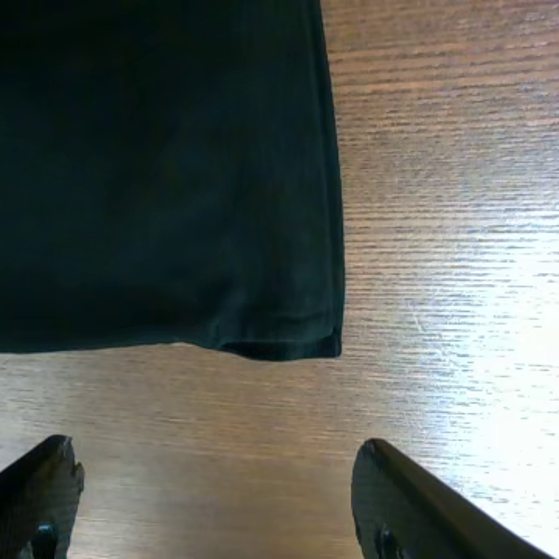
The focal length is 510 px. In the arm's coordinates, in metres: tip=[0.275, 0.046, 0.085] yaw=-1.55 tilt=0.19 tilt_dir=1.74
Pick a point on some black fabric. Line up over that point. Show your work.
Black fabric: at (30, 176)
Spot straight below the gripper: (265, 261)
Error right in the picture: about -0.087 m
Error up in the picture: about 0.026 m
Picture right, in the arm's axes = (cos(yaw), sin(yaw)) = (cos(-1.55), sin(-1.55)) = (0.021, -1.000)
Picture up, in the arm's axes = (-sin(yaw), cos(yaw)) = (1.000, 0.021)
Move = error right * picture right + error up * picture up = -0.087 * (0.021, -1.000) + 0.026 * (1.000, 0.021) = (0.024, 0.088) m
Goal = tip + move = (0.275, 0.046) + (0.024, 0.088) = (0.299, 0.134) m
Length of the move = sqrt(0.024^2 + 0.088^2) = 0.091 m
Already lined up (within 0.02 m)? 0.091 >= 0.02, so no
